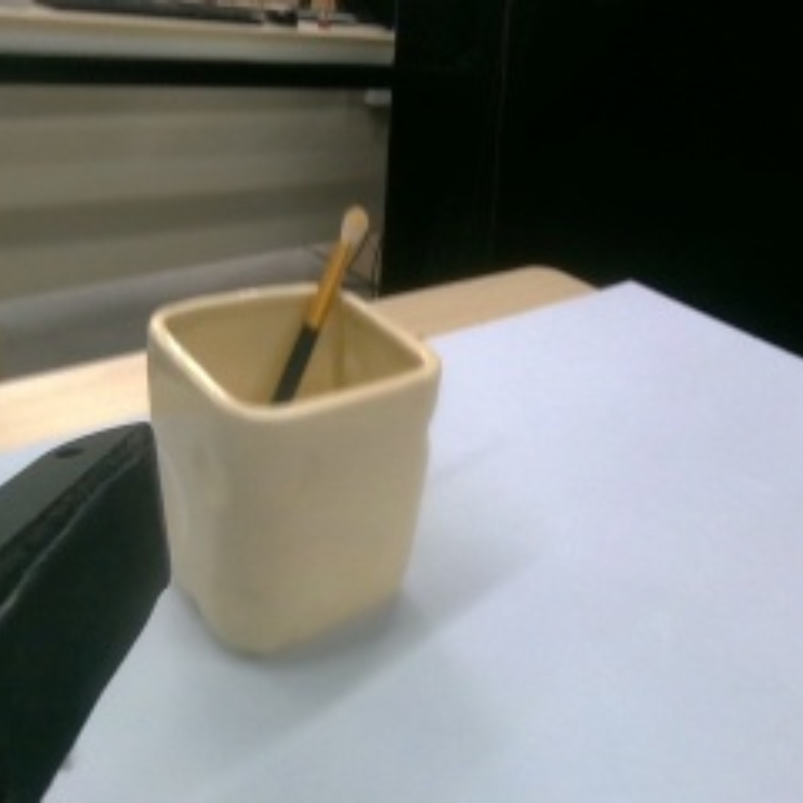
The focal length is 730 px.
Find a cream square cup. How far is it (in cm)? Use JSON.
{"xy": [292, 473], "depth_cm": 21.4}
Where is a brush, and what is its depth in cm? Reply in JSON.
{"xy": [319, 312], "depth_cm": 27.8}
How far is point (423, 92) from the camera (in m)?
1.315
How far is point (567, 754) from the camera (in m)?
0.246
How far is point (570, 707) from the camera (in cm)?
26.3
